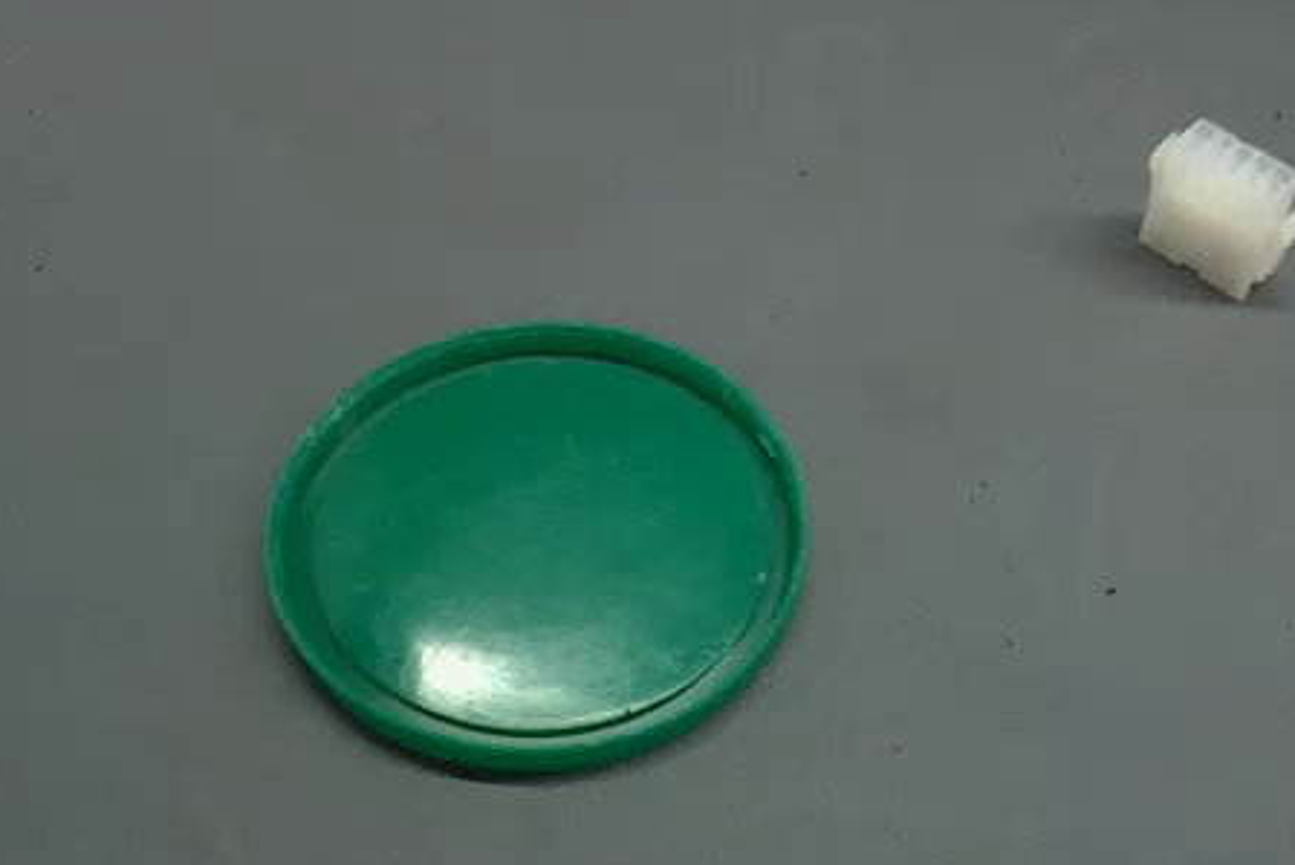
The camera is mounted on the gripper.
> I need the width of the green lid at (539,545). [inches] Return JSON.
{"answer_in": 3.4}
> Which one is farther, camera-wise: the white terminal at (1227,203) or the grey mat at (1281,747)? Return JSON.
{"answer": "white terminal"}
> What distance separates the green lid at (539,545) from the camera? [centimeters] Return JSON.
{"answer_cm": 29.0}
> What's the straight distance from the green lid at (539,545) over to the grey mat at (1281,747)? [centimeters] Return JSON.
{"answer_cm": 12.4}
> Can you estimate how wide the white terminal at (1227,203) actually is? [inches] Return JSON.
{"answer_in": 1.2}
